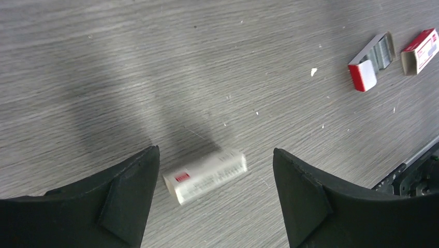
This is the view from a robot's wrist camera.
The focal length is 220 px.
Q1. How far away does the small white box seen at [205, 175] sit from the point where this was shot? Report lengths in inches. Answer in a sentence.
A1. The image puts the small white box seen at [205, 175] at a depth of 6 inches.

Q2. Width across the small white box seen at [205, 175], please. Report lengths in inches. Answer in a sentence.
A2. The true width of the small white box seen at [205, 175] is 1 inch.

